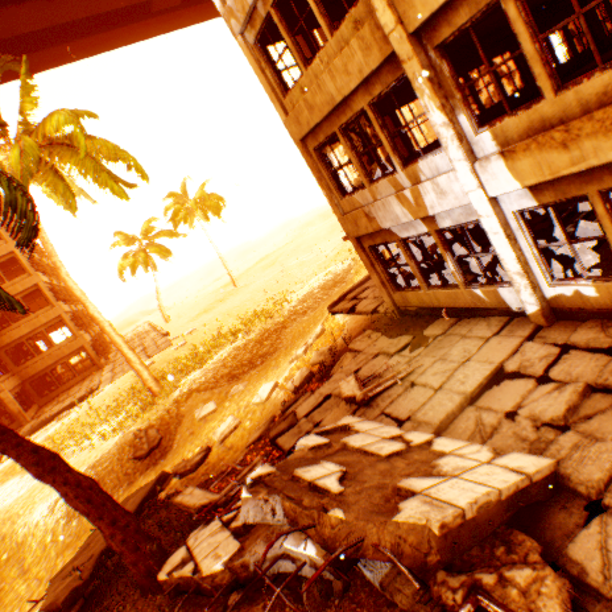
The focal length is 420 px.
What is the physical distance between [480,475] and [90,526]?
14424 mm

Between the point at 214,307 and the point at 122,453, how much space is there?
73.8ft

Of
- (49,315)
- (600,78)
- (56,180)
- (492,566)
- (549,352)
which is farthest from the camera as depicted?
(49,315)

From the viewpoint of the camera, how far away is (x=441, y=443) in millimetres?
5739

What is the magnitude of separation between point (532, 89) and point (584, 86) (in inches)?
471

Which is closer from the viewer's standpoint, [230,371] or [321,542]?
[321,542]

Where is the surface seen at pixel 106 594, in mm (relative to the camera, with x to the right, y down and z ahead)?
(-3854, 5599, 9334)

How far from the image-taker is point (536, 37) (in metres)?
5.04

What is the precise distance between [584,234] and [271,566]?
9263mm

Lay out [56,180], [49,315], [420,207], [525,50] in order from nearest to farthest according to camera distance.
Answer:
1. [525,50]
2. [420,207]
3. [56,180]
4. [49,315]

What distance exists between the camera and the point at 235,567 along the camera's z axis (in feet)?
19.1

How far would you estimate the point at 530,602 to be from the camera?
3.73 m

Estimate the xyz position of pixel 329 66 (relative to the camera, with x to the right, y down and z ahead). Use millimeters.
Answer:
(509, -5105, 8506)

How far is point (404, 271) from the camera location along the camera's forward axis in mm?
15838

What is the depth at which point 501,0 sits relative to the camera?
5.03 metres

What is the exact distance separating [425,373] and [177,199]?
40323 millimetres

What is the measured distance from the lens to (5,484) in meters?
20.8

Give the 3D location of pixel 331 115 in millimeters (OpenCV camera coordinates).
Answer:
(622, -4450, 9406)

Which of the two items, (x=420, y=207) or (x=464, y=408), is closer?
(x=464, y=408)

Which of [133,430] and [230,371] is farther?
[230,371]

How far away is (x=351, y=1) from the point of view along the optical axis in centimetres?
1154

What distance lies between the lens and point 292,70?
64.2 m

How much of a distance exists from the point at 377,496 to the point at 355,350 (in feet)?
25.5
